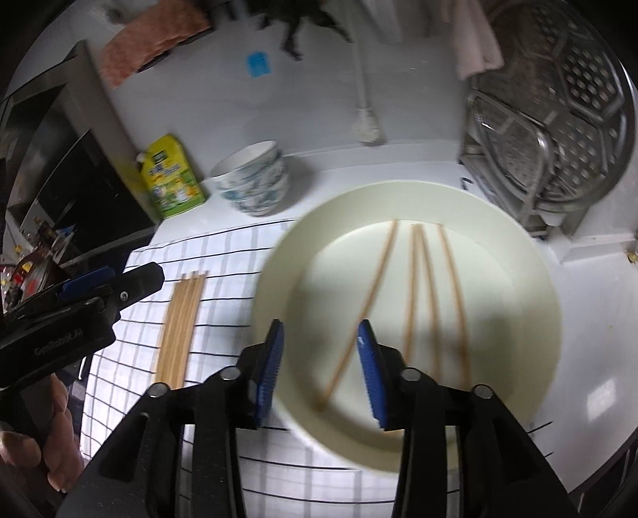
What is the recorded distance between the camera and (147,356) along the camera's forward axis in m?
0.281

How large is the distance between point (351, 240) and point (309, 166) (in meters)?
0.227

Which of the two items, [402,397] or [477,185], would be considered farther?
[477,185]

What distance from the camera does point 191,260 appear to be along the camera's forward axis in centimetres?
36.7

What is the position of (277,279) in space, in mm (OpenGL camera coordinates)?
(-43, -8, -243)

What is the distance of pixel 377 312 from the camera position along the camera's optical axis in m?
0.239

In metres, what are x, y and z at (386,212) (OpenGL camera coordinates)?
(0.083, 0.073, -0.292)

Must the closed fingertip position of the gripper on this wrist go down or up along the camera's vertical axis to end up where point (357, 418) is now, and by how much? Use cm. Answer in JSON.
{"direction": "down", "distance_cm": 8.9}

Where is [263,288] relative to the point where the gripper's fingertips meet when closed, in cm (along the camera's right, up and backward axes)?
(-5.3, 2.1, -9.1)

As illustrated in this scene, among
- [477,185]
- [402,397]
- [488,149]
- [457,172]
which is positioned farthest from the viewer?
[457,172]

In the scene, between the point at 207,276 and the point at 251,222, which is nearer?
the point at 207,276

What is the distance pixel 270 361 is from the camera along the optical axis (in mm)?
90

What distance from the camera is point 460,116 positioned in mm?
334

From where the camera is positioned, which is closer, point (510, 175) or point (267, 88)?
point (510, 175)

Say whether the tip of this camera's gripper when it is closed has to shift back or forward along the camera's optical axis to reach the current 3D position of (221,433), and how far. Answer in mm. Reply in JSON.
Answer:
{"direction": "back", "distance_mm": 79}

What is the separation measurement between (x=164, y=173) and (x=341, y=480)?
59.3cm

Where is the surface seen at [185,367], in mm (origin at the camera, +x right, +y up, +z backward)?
(-171, -122, -260)

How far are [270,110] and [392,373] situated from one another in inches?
17.14

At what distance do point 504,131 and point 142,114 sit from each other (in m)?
0.639

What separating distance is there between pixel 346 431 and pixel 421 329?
117mm

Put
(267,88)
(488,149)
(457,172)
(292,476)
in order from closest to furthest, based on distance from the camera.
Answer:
(292,476) < (488,149) < (267,88) < (457,172)

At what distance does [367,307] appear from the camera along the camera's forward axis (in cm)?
24.4

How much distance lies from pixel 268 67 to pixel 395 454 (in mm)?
461

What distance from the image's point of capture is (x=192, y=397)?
0.222 feet

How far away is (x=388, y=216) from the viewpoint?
11.64 inches

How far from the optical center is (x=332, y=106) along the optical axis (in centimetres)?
34.9

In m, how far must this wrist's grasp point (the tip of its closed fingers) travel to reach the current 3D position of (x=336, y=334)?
0.108
